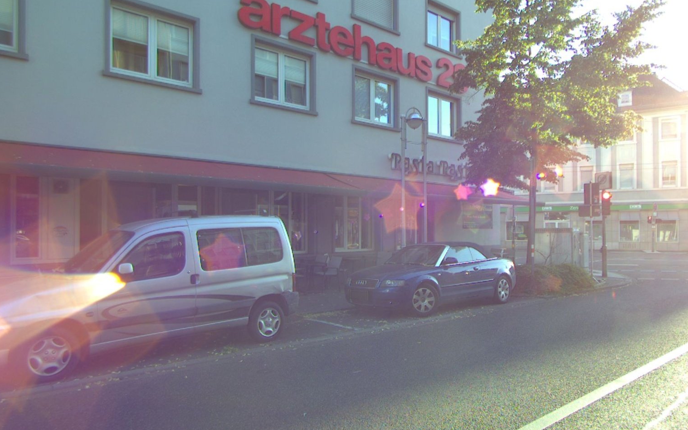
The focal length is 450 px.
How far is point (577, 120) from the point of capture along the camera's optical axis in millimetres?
11239

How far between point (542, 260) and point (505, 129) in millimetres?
4618

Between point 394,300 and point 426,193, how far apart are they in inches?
205

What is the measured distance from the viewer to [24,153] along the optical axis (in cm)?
740

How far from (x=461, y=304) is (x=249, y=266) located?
16.8 ft

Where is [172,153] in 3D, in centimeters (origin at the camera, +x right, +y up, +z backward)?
(-387, 134, -1000)

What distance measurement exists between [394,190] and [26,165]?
799 centimetres

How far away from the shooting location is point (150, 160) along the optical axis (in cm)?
888

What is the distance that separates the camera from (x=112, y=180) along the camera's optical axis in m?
9.10

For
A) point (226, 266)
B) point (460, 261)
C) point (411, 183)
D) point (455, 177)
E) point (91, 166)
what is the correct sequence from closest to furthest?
point (226, 266)
point (91, 166)
point (460, 261)
point (411, 183)
point (455, 177)

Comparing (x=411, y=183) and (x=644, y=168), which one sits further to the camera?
(x=644, y=168)

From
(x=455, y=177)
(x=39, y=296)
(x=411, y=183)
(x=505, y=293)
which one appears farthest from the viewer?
(x=455, y=177)

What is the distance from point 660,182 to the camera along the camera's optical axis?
37.2 m

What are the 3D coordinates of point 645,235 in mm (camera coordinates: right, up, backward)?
(24876, -1623, -37372)

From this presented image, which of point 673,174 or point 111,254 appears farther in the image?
point 673,174

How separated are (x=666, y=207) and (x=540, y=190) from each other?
9427mm

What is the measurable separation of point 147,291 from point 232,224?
146 cm

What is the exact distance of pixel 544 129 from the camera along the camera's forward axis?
13.0m

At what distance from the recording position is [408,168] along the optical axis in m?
14.9

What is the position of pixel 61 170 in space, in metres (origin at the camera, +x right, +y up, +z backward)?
(-4.46, 0.67, -6.98)

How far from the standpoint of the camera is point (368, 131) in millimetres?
13925

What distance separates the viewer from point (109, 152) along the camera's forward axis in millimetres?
8902

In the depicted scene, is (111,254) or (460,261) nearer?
(111,254)
